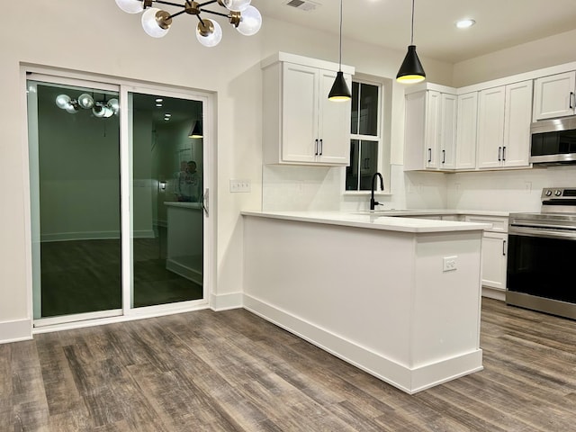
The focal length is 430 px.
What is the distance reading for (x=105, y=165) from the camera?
364 cm

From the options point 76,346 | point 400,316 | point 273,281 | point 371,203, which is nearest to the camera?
point 400,316

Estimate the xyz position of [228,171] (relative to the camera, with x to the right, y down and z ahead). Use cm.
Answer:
(-57, -42, 409)

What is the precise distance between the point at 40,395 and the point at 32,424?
0.31m

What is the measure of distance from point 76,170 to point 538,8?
14.3ft

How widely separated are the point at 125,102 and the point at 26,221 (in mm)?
1252

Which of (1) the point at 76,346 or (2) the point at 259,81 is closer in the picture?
(1) the point at 76,346

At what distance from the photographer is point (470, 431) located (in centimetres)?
204

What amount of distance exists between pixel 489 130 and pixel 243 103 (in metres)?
2.85

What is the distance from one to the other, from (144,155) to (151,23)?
148 centimetres

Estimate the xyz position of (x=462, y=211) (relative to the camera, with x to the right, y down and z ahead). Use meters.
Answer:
(1.98, -0.05, 4.89)

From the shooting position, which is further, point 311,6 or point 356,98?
point 356,98

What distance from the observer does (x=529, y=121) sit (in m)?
4.53

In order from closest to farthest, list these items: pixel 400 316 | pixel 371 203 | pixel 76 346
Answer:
pixel 400 316
pixel 76 346
pixel 371 203

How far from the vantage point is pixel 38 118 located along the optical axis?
10.9 feet

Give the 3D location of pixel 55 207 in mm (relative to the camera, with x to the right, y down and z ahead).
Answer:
(-1860, -68, 3438)

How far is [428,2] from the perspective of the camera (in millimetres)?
3863

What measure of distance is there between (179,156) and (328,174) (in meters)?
1.60

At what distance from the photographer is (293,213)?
364 cm

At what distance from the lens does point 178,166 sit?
4.01 m

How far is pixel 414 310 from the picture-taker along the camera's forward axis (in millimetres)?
2408

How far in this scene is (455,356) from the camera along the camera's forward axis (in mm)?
2619

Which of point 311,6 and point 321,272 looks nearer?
point 321,272
